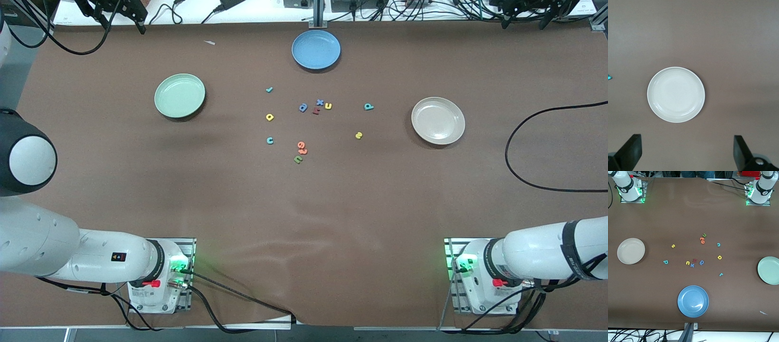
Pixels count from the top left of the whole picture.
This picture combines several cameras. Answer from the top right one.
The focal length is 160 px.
Q1. What's the distance from my viewpoint to the beige plate at (676, 94) in centimeters?
A1. 55.7 centimeters

Q2. how wide would u say the beige plate at (676, 94) is
(in centimeters)
A2. 20.0 centimeters

